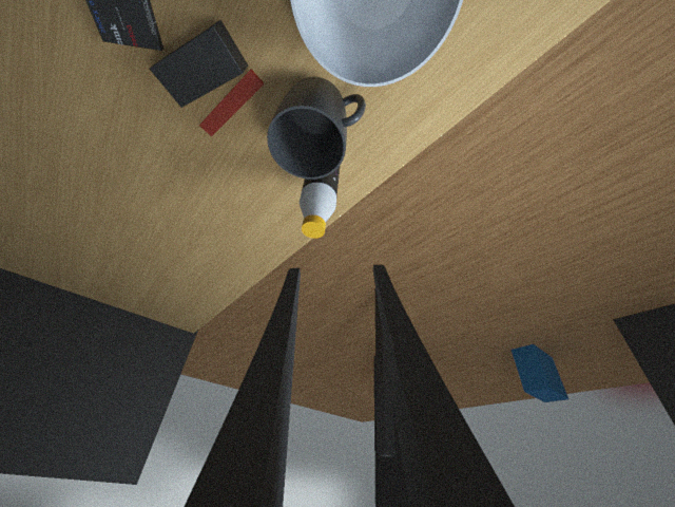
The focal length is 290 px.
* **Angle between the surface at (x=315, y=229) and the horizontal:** 1 deg
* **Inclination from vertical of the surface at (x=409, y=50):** 24 deg
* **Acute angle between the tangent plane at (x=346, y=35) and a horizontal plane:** 50 deg
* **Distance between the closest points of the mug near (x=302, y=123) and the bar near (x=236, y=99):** 3 cm
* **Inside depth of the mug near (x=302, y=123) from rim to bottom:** 10 cm
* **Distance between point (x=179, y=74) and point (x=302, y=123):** 16 cm
